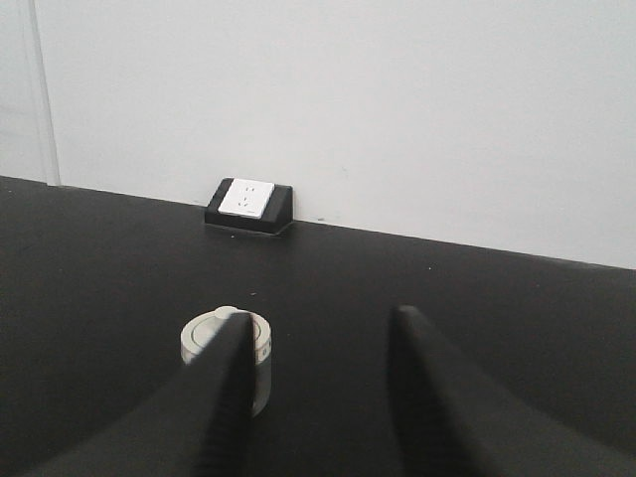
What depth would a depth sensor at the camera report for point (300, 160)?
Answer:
Around 0.938m
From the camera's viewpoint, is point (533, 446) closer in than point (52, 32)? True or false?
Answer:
True
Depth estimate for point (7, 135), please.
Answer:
Around 1.143m
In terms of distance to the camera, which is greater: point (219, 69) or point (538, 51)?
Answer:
Point (219, 69)
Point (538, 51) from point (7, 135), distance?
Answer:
Around 1.125m
